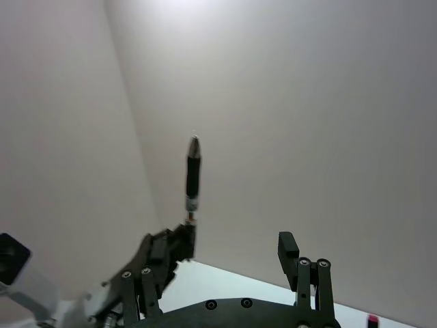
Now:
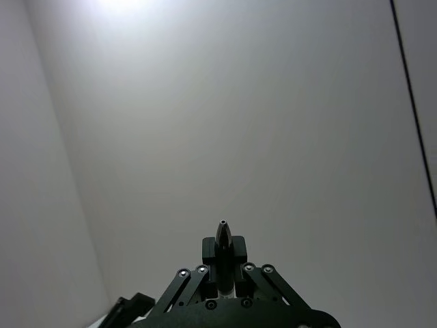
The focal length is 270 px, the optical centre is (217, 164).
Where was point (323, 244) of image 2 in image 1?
[360, 201]
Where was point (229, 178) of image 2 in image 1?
[272, 136]
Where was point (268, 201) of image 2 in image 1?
[308, 158]
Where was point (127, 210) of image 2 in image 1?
[180, 165]
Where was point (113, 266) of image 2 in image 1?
[168, 215]
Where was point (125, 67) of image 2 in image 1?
[180, 31]
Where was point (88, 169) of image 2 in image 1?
[148, 128]
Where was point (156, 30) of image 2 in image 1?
out of view
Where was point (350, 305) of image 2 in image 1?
[383, 260]
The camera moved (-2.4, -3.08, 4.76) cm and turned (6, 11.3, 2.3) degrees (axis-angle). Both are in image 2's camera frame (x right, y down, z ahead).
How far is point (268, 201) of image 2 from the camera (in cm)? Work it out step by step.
In image 1: (308, 158)
Lens distortion: small
With the camera's turn undone = (308, 158) rotated by (-6, -11.3, -2.3) degrees = (252, 184)
Disparity in y = 184 - 201 = -17 px
Pixels from centre = 184 - 164 = 20 px
Depth = (focal length × move down - pixels from centre × move ahead) / disparity = (270 × (-3.08) - 20 × 4.76) / (-17) = (-831.6 - 95.2) / (-17) = -926.8 / (-17) = 54.5 cm
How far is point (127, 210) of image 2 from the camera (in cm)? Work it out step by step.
In image 1: (180, 165)
Lens distortion: small
With the camera's turn undone = (180, 165) rotated by (-6, -11.3, -2.3) degrees = (124, 197)
Disparity in y = 197 - 210 = -13 px
Pixels from centre = 197 - 164 = 33 px
Depth = (focal length × move down - pixels from centre × move ahead) / disparity = (270 × (-3.08) - 33 × 4.76) / (-13) = (-831.6 - 157.08) / (-13) = -988.68 / (-13) = 76.1 cm
